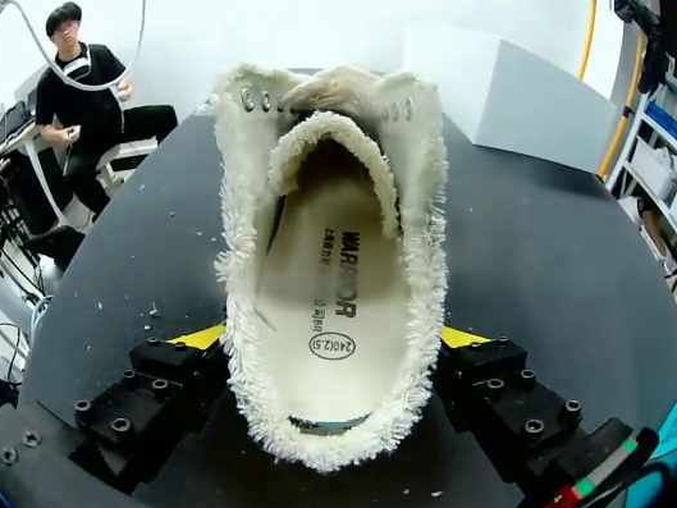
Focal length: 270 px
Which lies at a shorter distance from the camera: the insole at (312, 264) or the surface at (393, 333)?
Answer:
surface at (393, 333)
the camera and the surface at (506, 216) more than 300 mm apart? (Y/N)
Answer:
N
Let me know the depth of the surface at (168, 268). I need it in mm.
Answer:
140
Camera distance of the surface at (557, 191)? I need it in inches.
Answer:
9.4
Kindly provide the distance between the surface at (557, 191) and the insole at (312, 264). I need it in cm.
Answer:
30.9
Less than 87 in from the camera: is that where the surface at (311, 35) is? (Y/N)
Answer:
Y
